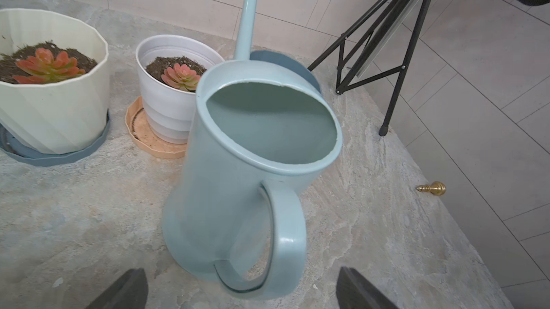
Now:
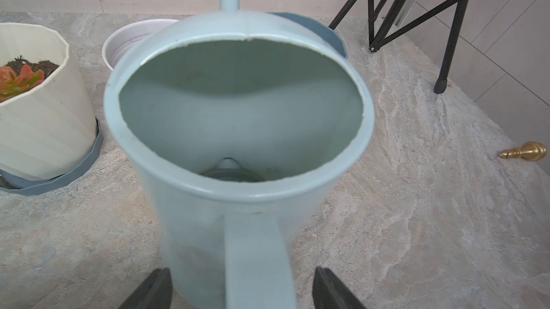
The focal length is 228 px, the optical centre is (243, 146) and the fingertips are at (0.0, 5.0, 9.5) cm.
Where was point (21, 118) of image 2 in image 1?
[65, 98]
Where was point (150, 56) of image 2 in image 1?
[224, 81]
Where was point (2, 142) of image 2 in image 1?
[42, 115]
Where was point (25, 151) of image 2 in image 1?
[56, 125]
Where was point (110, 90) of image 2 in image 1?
[200, 99]
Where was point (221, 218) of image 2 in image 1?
[259, 183]
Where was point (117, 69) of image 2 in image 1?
[203, 84]
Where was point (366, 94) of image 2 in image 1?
[339, 128]
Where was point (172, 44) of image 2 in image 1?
[240, 80]
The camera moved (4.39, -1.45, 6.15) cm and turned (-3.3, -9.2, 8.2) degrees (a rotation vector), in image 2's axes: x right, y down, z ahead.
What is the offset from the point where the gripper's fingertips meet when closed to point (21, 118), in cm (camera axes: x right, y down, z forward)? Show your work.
In image 1: (65, 98)
Lens distortion: small
Without the rotation = (65, 98) rotated by (3.3, 9.2, -8.2) degrees = (111, 111)
Shift in x = 111 - 21 = 90 px
Pixels from centre = 111 - 243 = -132 px
Depth = (focal length * move right - pixels from centre * move ahead) / shift = (228 * 4.39 - (-132) * 6.15) / 90 = (1000.92 - (-811.8)) / 90 = 1812.72 / 90 = 20.1 cm
Right of the camera = (x - centre x) * depth / focal length = (21 - 243) * 20.1 / 228 = -19.6 cm
Down from the camera = (y - centre y) * depth / focal length = (118 - 146) * 20.1 / 228 = -2.5 cm
From the fingertips = (right, down, depth) - fingertips = (-19.6, -2.5, 20.1) - (0.0, 5.0, 9.5) = (-19.6, -7.5, 10.6) cm
Between the fingers? no
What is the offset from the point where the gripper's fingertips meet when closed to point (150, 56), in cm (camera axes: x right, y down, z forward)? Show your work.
In image 1: (224, 81)
Lens distortion: small
Without the rotation = (224, 81) rotated by (3.3, 9.2, -8.2) degrees = (250, 68)
Shift in x = 250 - 150 = 100 px
Pixels from centre = 250 - 243 = 7 px
Depth = (focal length * move right - pixels from centre * move ahead) / shift = (228 * 4.39 - 7 * 6.15) / 100 = (1000.92 - 43.05) / 100 = 957.87 / 100 = 9.6 cm
Right of the camera: about -3.9 cm
Down from the camera: about -3.6 cm
From the fingertips = (right, down, depth) - fingertips = (-3.9, -3.6, 9.6) - (0.0, 5.0, 9.5) = (-3.9, -8.6, 0.1) cm
Between the fingers? no
